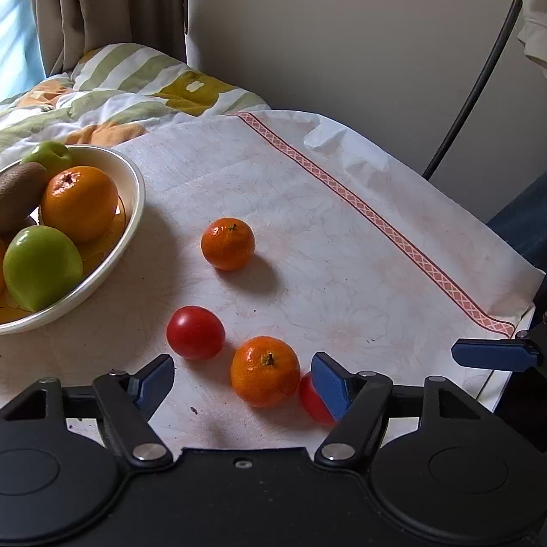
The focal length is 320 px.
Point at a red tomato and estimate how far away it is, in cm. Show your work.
Position in the image: (195, 333)
Endpoints: (169, 320), (221, 346)
Size in the image = √((221 − 169)² + (346 − 320)²) = 58 px
True size ≈ 3.3 cm
Distance = focal length × true size ÷ size in the image = 320 × 3.3 ÷ 58 = 18.2 cm
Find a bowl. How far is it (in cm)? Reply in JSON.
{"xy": [116, 165], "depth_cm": 24.3}
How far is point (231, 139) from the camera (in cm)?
32.5
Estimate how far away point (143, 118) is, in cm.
63.1
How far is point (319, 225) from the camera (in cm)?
26.0
